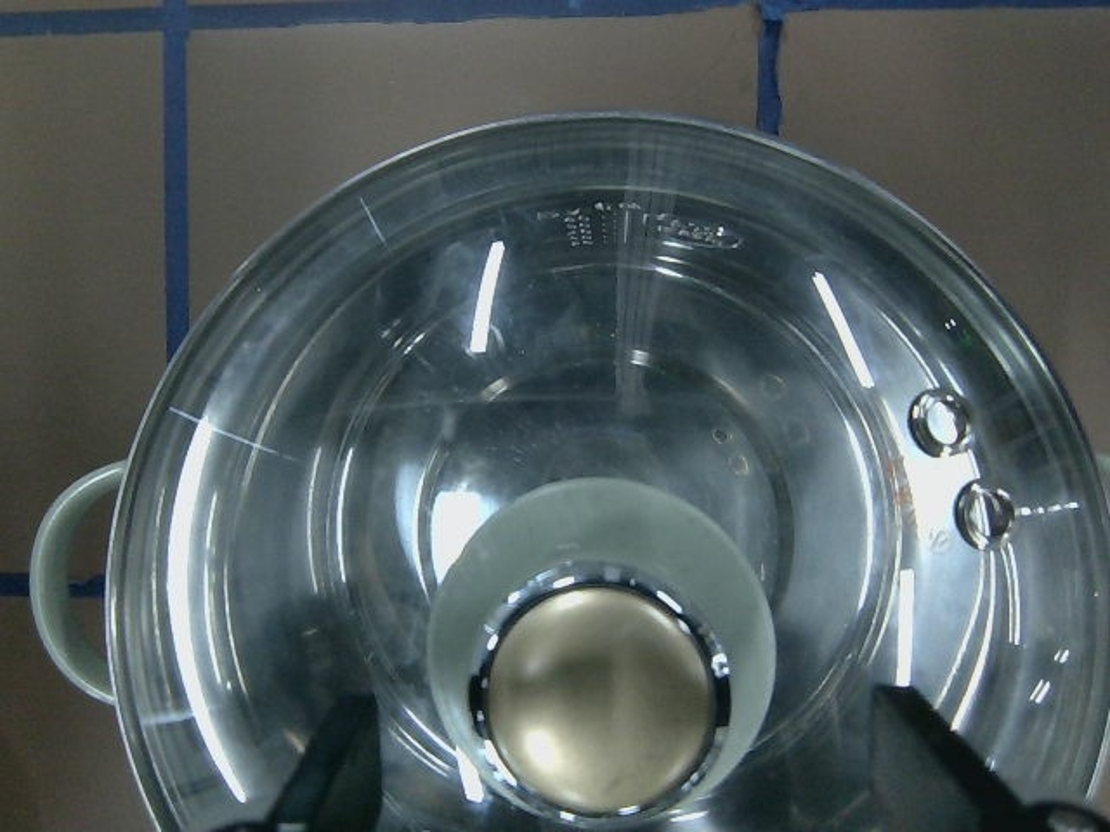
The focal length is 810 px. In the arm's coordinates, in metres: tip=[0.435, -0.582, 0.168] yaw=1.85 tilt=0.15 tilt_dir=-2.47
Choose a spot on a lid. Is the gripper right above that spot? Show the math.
Lid: pixel (680, 311)
Where the gripper would land: (617, 706)
Offset right in the image ≈ 0.024 m
Offset up in the image ≈ 0.094 m
Image right, in the arm's axes = (cos(yaw), sin(yaw)) = (cos(1.85), sin(1.85)) = (-0.276, 0.961)
Image up, in the arm's axes = (-sin(yaw), cos(yaw)) = (-0.961, -0.276)
Move = offset right · image right + offset up · image up = 0.024 · (-0.276, 0.961) + 0.094 · (-0.961, -0.276) = (-0.097, -0.003) m
New position = tip + move = (0.435, -0.582) + (-0.097, -0.003) = (0.338, -0.585) m
Distance to move = √((-0.097)² + (-0.003)²) = 0.097 m
Lined up (within 0.02 m)? 0.097 ≥ 0.02, so no
